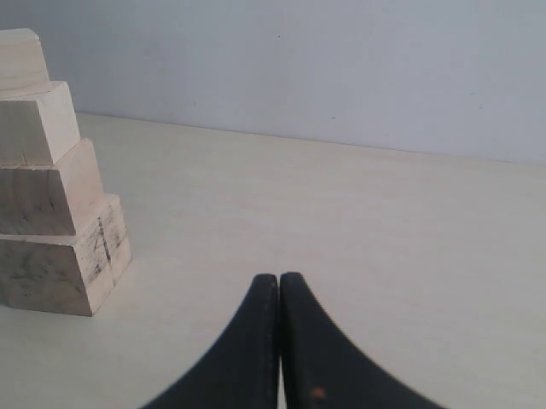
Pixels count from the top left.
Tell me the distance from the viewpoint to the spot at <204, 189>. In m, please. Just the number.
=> 0.559
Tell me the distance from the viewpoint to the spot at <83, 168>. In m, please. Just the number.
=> 0.344
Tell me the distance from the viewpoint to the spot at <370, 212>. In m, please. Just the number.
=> 0.514
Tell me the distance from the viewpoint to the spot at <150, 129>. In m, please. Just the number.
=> 0.737
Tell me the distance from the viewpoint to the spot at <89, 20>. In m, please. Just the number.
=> 0.709
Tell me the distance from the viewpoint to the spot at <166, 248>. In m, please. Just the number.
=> 0.449
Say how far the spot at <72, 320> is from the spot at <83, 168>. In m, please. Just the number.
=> 0.132
